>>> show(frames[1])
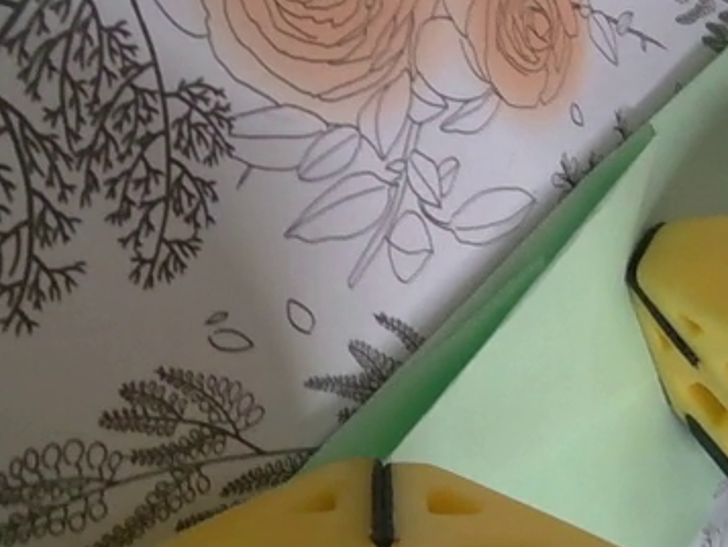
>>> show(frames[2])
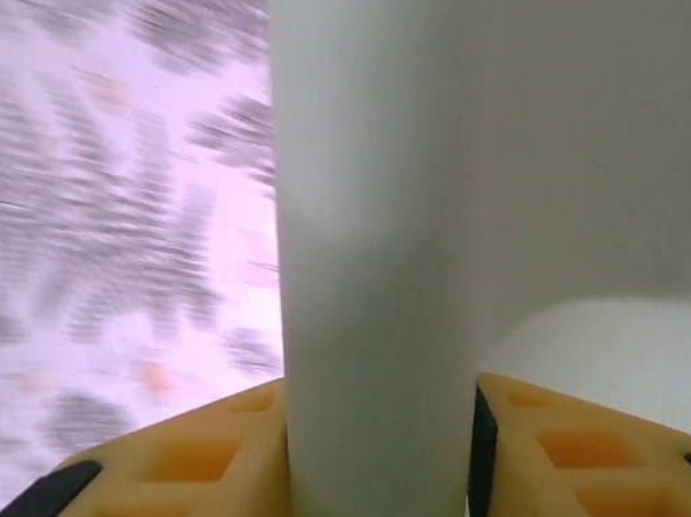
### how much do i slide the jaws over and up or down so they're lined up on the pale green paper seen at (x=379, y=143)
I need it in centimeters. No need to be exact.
Left 0cm, up 5cm.

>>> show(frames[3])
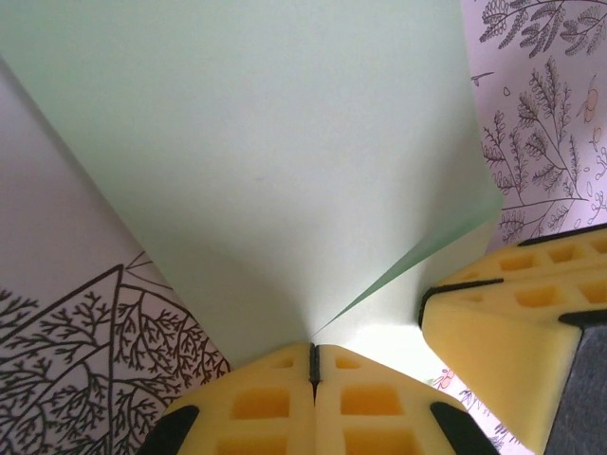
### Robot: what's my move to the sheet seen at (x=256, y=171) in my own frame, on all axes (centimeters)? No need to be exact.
Left 1cm, up 5cm, forward 0cm.

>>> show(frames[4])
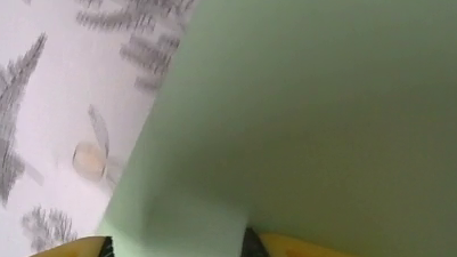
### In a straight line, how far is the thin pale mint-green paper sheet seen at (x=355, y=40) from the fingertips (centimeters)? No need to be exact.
About 6cm.

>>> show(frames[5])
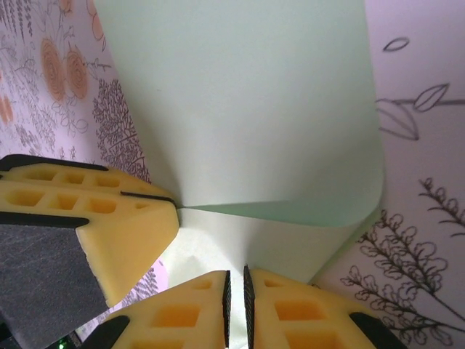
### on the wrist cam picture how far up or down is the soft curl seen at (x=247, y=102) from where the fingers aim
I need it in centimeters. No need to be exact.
Up 6cm.

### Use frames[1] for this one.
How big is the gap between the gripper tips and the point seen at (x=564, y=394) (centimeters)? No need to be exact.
About 6cm.

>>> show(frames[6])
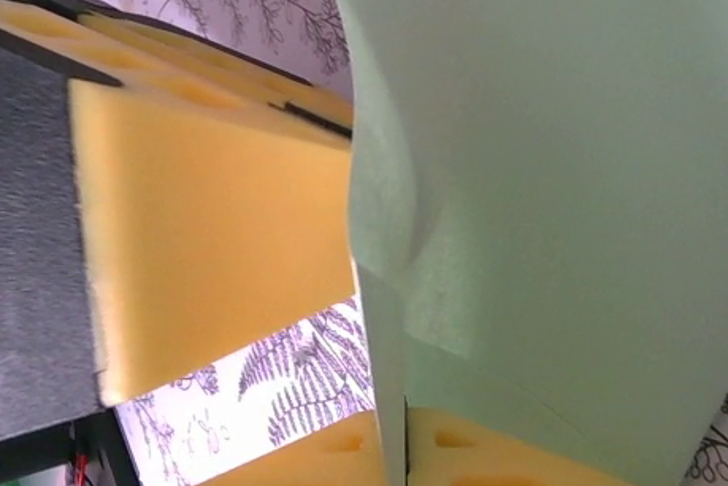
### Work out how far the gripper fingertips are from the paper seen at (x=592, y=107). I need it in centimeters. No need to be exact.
About 6cm.

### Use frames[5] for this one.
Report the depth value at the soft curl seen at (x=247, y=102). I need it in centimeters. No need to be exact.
About 8cm.

